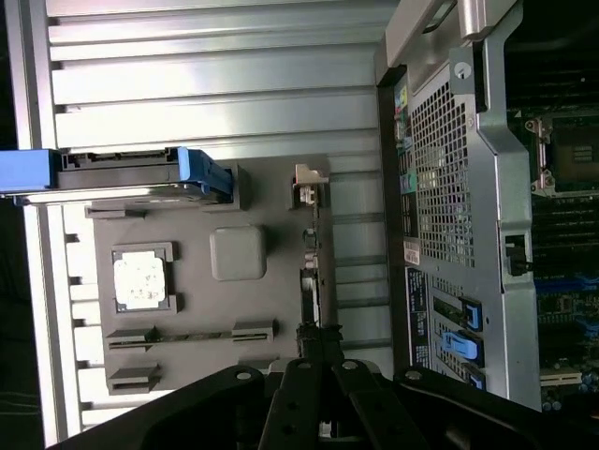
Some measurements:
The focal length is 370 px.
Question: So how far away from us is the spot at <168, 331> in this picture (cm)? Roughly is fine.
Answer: 34

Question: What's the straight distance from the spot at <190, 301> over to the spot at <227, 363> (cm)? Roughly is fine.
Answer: 7

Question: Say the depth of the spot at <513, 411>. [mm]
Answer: 85

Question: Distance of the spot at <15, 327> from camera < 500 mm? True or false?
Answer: false

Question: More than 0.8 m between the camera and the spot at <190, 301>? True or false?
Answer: false

